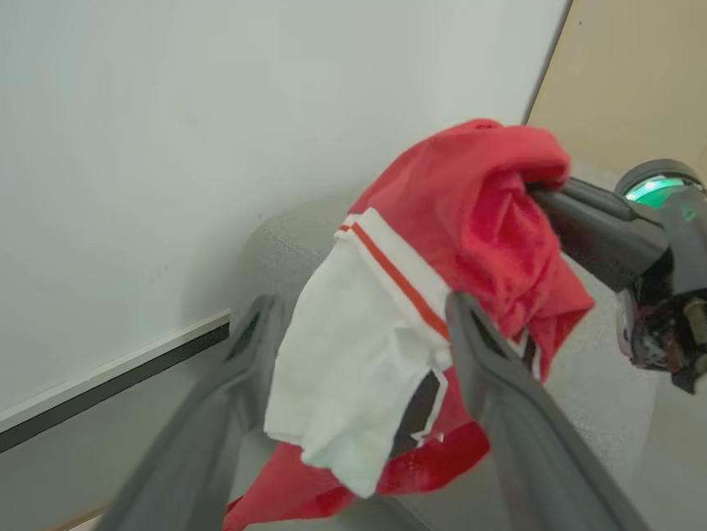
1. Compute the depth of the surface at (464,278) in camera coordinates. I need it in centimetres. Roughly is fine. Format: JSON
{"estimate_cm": 12}
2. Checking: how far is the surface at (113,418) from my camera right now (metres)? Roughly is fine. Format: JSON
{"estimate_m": 0.66}
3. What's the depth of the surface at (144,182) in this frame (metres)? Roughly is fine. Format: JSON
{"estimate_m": 0.55}
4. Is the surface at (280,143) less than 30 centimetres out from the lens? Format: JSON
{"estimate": false}
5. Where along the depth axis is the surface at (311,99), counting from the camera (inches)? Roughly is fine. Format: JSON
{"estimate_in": 28}
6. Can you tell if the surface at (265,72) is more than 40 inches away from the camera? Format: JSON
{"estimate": false}
